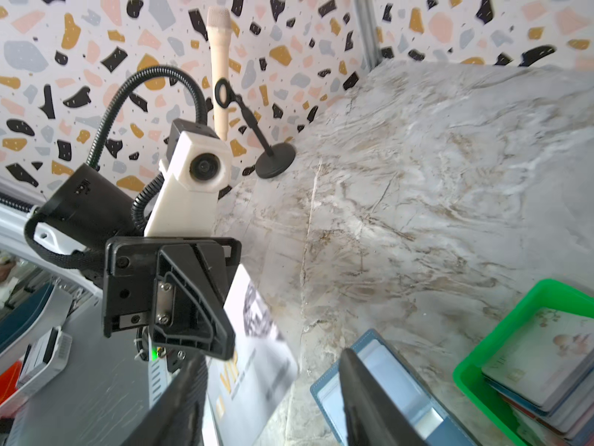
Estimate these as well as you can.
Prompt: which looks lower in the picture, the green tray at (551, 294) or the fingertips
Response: The fingertips are lower in the picture.

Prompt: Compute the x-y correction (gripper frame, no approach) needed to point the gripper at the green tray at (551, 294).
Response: Move 25.9 cm right and 7.3 cm down.

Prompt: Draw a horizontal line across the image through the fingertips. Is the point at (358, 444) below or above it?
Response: The point at (358, 444) appears below the fingertips in the image.

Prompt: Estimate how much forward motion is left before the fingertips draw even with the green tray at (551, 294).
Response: Close to 11.9 cm.

